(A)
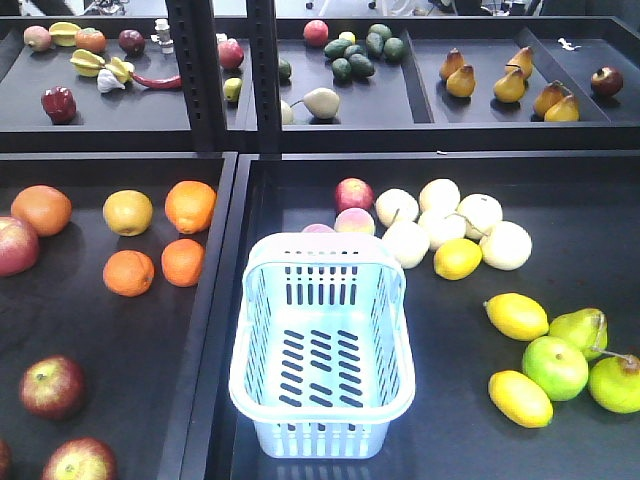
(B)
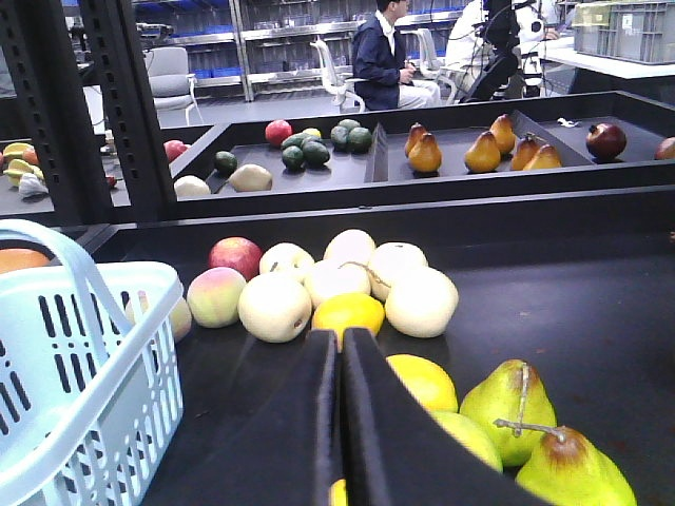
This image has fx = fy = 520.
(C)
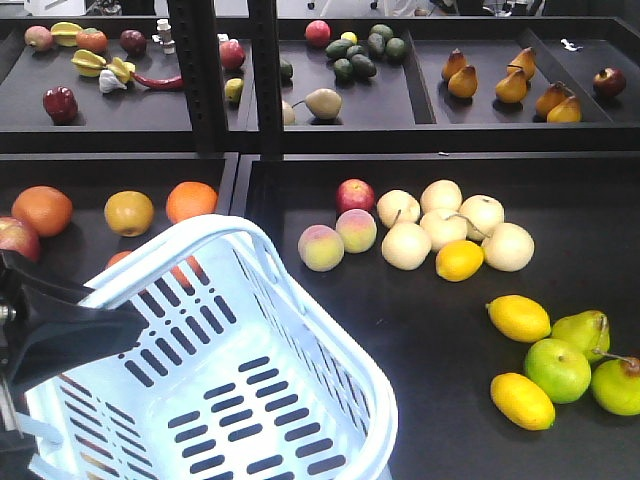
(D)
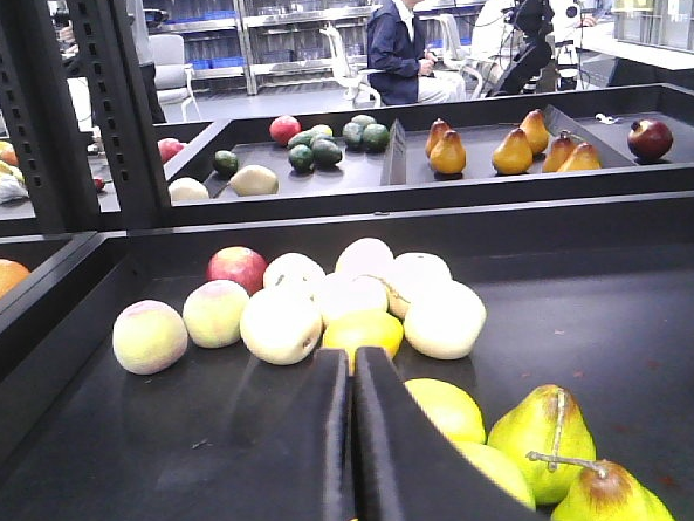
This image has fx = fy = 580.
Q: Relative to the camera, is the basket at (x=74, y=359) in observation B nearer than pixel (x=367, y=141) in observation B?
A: yes
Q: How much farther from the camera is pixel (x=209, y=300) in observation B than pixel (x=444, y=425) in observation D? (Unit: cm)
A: 20.2
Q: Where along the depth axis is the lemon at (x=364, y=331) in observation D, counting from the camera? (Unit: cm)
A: 57.6
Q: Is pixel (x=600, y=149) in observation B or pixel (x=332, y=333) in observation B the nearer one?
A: pixel (x=332, y=333) in observation B
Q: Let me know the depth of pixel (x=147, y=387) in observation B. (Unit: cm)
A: 42.4
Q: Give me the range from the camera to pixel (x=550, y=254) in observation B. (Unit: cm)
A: 77.4
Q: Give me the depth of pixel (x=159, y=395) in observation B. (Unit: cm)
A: 45.1
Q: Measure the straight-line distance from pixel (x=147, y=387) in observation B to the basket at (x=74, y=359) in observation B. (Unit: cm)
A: 15.7
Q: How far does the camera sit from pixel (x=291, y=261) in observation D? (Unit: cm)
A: 70.5
